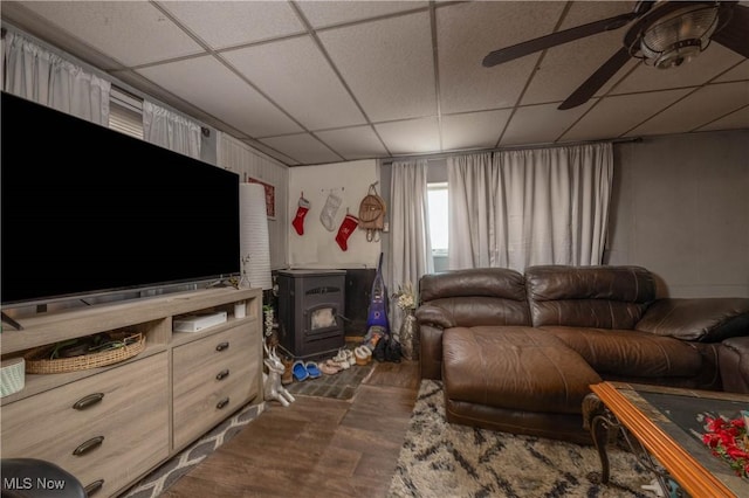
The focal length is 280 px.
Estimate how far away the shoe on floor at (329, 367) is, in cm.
261.9
